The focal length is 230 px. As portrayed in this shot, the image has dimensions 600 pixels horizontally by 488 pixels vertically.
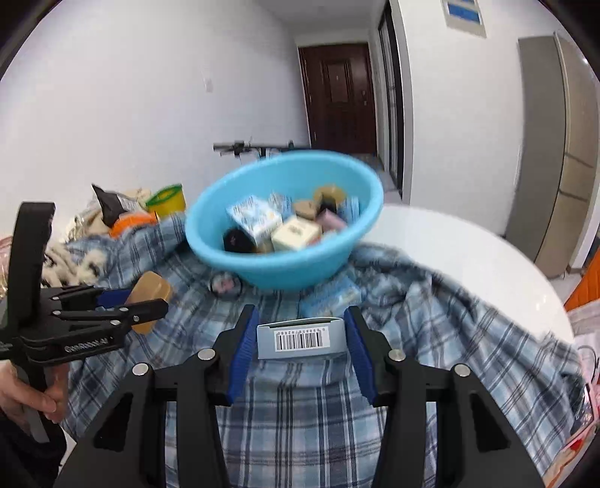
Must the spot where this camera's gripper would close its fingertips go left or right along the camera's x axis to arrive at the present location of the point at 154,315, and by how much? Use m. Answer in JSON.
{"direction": "left", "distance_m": 0.127}

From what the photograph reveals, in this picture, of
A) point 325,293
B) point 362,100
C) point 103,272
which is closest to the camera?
point 325,293

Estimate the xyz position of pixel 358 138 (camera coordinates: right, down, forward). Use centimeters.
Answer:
(107.8, -204.3, 372.0)

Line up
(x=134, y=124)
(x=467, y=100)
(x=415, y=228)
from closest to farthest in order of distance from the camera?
(x=415, y=228) → (x=134, y=124) → (x=467, y=100)

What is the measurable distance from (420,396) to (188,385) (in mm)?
71

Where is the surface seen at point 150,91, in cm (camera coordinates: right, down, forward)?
(-69.2, -74.8, 70.6)

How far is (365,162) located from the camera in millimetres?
3610

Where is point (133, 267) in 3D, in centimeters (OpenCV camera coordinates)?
(-27.8, 2.6, 31.5)

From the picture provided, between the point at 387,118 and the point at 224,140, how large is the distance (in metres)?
2.397

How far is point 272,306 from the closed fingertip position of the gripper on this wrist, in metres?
0.206

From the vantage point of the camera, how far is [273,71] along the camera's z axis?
2.026 metres

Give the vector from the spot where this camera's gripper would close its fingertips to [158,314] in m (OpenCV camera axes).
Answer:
(-0.126, 0.020, 0.044)

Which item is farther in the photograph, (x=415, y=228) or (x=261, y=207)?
(x=415, y=228)

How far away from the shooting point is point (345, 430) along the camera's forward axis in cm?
17.3

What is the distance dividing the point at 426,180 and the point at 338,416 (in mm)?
1641

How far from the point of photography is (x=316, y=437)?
17.1cm

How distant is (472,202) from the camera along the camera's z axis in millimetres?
1366

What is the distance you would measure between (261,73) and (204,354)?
2.495 metres

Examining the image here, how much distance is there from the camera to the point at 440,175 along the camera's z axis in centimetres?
134.5

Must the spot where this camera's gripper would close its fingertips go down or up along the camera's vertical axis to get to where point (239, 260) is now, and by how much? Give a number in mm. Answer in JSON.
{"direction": "up", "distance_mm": 27}

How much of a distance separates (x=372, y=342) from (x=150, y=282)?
0.203m

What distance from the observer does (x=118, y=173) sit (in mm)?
673

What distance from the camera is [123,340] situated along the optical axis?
117mm

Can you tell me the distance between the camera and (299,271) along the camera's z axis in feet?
0.931

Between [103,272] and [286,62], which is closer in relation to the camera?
[103,272]

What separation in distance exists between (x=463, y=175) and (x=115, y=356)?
1925mm

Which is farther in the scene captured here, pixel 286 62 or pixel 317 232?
pixel 286 62
